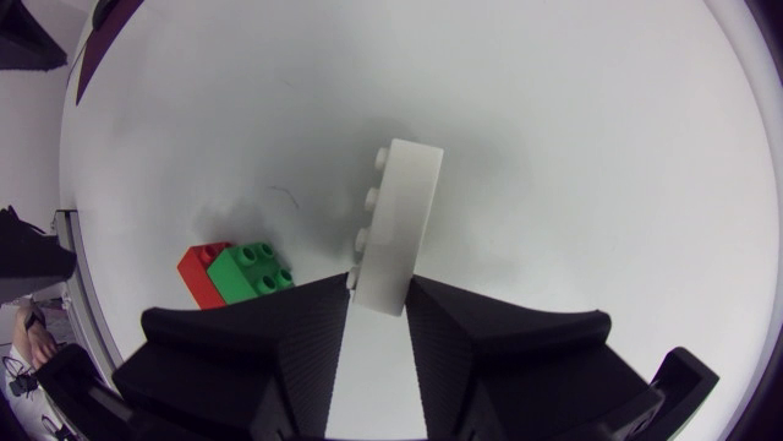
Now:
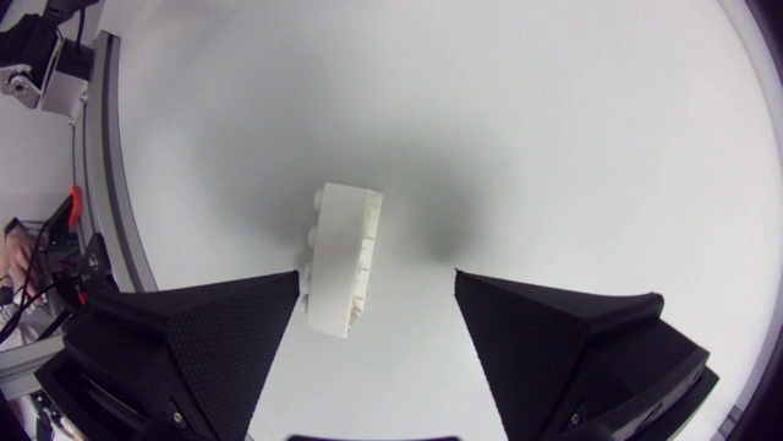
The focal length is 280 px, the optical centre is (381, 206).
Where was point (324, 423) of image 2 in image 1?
out of view
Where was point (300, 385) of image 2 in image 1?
out of view
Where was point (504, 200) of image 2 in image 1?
out of view
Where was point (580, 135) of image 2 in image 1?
out of view
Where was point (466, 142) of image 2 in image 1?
out of view
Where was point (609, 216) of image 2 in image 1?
out of view
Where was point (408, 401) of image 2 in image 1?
out of view
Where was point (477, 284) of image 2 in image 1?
on the gripper
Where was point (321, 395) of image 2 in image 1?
out of view
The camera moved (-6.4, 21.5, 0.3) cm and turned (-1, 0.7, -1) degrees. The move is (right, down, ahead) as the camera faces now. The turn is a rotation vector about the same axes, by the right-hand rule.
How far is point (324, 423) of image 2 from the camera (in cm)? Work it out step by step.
In image 1: out of view, so can't triangulate
Estimated depth ≈ 14.5 cm
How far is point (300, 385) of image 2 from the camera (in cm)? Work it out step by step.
In image 1: out of view, so can't triangulate
Estimated depth ≈ 14.6 cm
